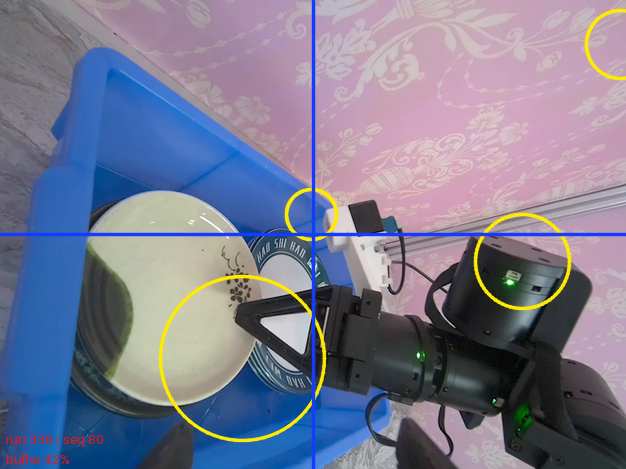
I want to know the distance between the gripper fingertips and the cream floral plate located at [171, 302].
6.7 inches away.
